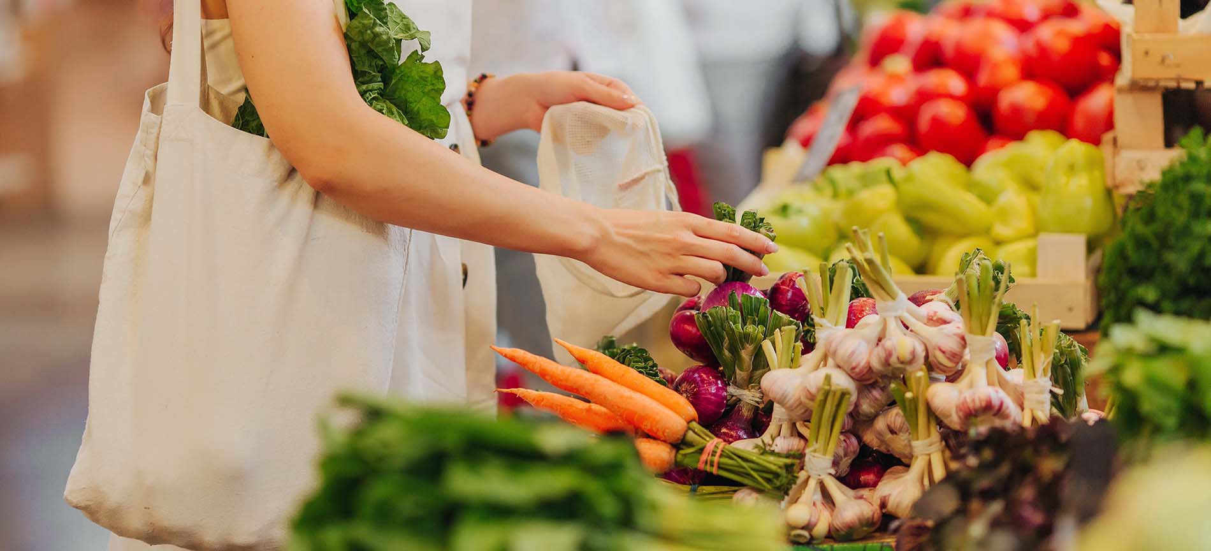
**Question:** longest dimension the bunch of carrots
**Answer:** around 26.7 cm

**Question:** Real size comparison: the orange carrot near column 603, row 395 versus the bundle of garlic near column 982, row 366. Which is bigger?
**Answer:** the orange carrot

**Question:** Straight-line distance, the bundle of garlic near column 982, row 366 to the orange carrot near column 603, row 395?
**Answer:** around 30.8 cm

**Question:** How much distance separates the camera from the orange carrot near column 603, row 395?
**Answer:** around 119.0 cm

